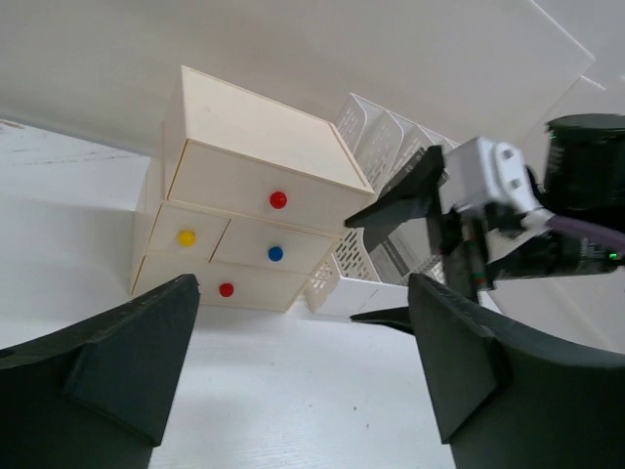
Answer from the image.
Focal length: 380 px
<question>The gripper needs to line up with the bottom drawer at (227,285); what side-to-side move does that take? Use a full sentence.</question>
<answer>Relative to the jaws, the side-to-side position of the bottom drawer at (227,285) is 110mm left.</answer>
